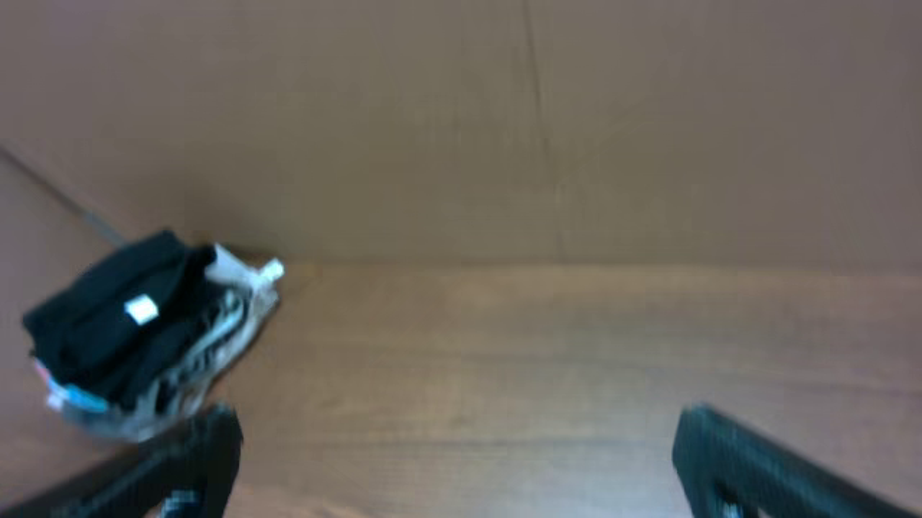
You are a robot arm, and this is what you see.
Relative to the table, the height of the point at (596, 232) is 6.4 cm.
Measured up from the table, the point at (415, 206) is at 12.3 cm.
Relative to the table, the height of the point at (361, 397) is 0.0 cm.
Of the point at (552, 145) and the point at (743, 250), the point at (743, 250) is lower.
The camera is 51.6 cm above the table.
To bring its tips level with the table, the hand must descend 42.7 cm.
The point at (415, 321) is 0.0 cm above the table.
